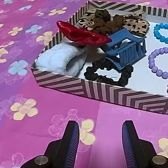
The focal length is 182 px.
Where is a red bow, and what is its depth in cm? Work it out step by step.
Location: (83, 35)
Opposite edges: (58, 28), (103, 44)
Apparent size = √((103 − 58)² + (44 − 28)²) = 48 px
True size ≈ 6.7 cm
Distance from the camera = focal length × true size / apparent size = 182 × 6.7 / 48 = 25.4 cm
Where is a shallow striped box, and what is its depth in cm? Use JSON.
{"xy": [130, 101], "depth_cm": 21.5}
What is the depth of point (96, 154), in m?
0.188
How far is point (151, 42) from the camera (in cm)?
31.8
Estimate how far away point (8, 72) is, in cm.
28.9
